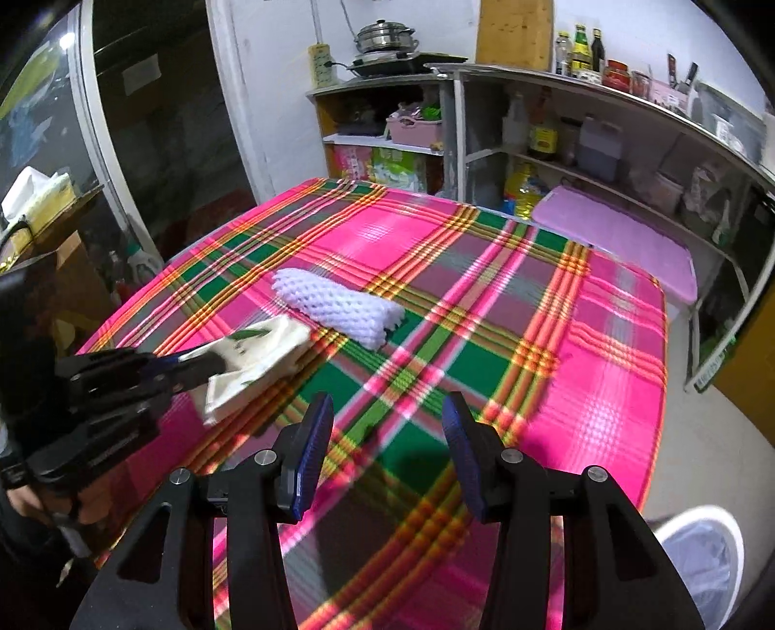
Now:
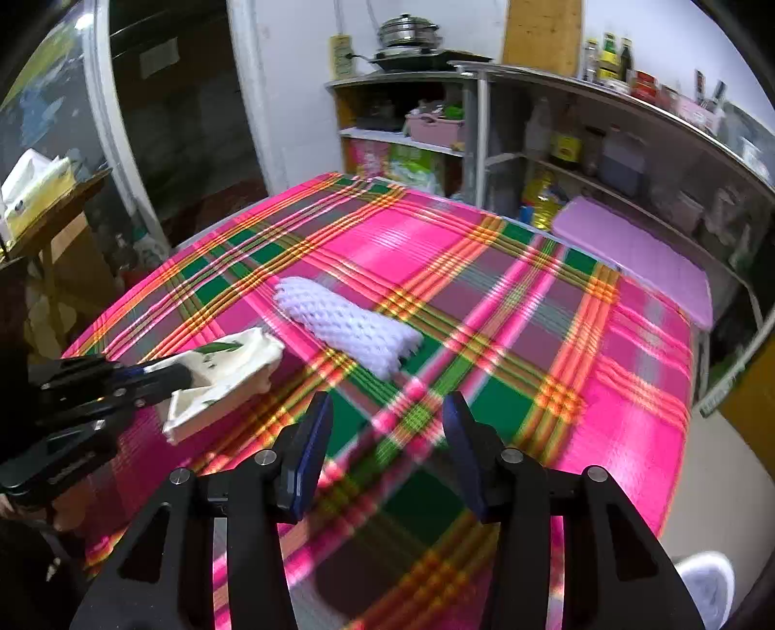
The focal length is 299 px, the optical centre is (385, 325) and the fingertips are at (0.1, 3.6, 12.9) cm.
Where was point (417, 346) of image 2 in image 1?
[401, 319]
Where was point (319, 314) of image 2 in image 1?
[313, 297]
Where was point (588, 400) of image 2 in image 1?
[561, 357]
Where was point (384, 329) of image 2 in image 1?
[370, 304]
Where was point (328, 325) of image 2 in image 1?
[321, 305]
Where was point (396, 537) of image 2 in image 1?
[391, 486]
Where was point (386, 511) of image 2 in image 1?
[381, 463]
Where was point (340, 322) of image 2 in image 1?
[331, 301]
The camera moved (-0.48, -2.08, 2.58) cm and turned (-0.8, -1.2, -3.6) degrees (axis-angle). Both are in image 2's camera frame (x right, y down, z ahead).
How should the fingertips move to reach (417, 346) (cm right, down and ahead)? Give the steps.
In image 1: (401, 319)
Lens distortion: small
Corrected for the turn = (401, 319) rotated by (0.8, 1.2, 3.6) degrees = (408, 316)
Shift in y = 316 - 346 = -30 px
Pixels from centre = 316 - 325 = -9 px
Depth = (focal length × move down - pixels from centre × move ahead) / shift = (299 × (-2.08) - (-9) × 2.58) / (-30) = (-621.92 - (-23.22)) / (-30) = -598.7 / (-30) = 20.0 cm
Right of the camera = (x - centre x) × depth / focal length = (417 - 385) × 20.0 / 299 = 2.1 cm
Down from the camera = (y - centre y) × depth / focal length = (346 - 325) × 20.0 / 299 = 1.4 cm
Offset = (right, down, depth) - fingertips = (2.1, 1.4, 20.0) - (0.1, 3.6, 12.9) = (2.0, -2.2, 7.1) cm
Between the fingers? no
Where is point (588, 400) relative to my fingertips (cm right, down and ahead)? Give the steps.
In image 1: (561, 357)
Lens distortion: too large to triangulate
Depth ≈ 16.3 cm
Right of the camera ≈ 13.7 cm
Down from the camera ≈ 5.0 cm
Offset = (right, down, depth) - fingertips = (13.7, 5.0, 16.3) - (0.1, 3.6, 12.9) = (13.6, 1.4, 3.4) cm
Between the fingers? no
